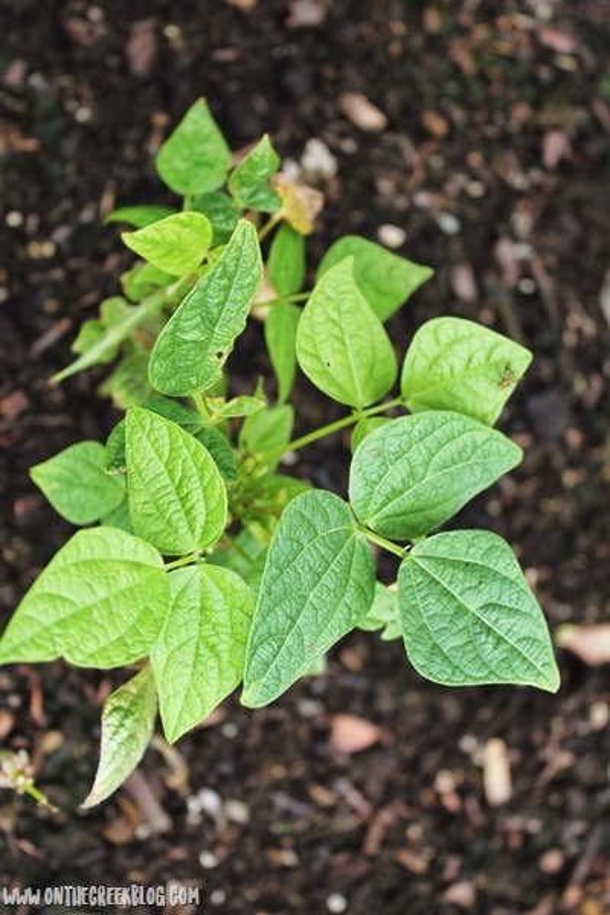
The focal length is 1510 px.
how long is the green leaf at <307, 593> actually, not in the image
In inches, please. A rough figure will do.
3 inches
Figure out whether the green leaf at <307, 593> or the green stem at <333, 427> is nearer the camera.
the green leaf
